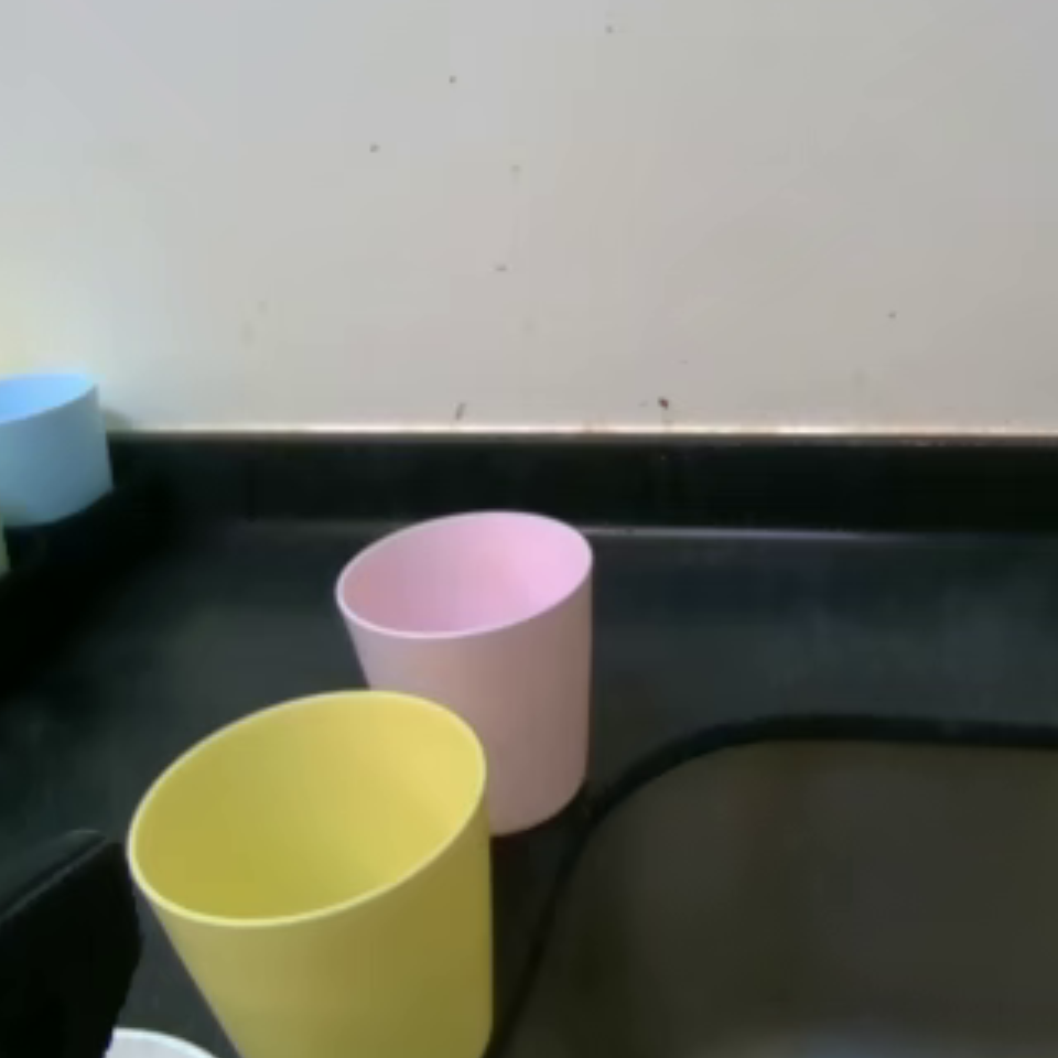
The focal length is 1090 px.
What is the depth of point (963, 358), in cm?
46.6
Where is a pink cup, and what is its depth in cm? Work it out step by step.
Pixel: (487, 586)
Opposite edges: (365, 672), (590, 672)
Size in pixels = 590 - 365 = 225 px
Physical size ≈ 6.5 cm
Depth = focal length × physical size / size in pixels = 1090 × 6.5 / 225 = 31.5 cm
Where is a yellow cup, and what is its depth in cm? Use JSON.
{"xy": [312, 857], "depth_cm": 25.9}
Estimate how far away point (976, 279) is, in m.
0.450
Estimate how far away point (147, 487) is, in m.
0.528
